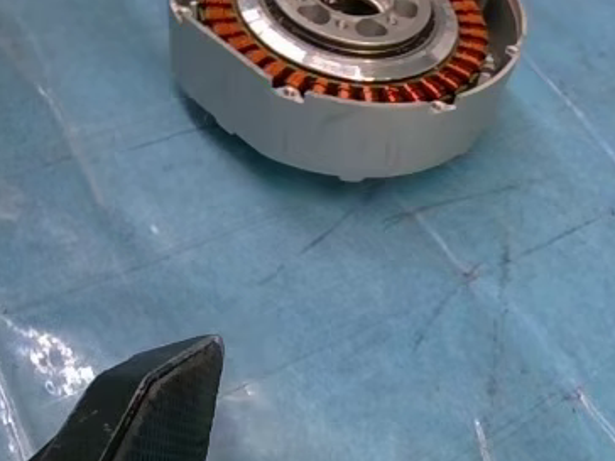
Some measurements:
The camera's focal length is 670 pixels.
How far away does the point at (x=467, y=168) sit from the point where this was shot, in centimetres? 19.0 centimetres.
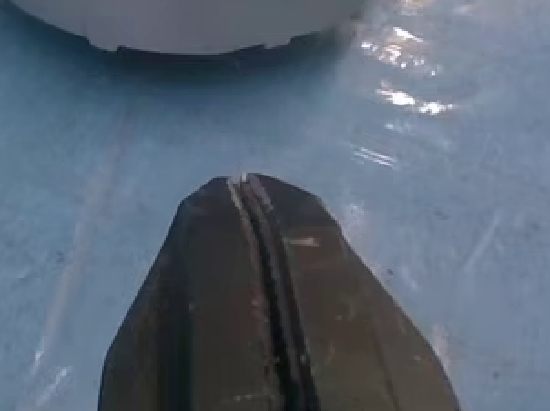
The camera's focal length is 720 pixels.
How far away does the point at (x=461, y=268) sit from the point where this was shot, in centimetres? 12.7 centimetres.
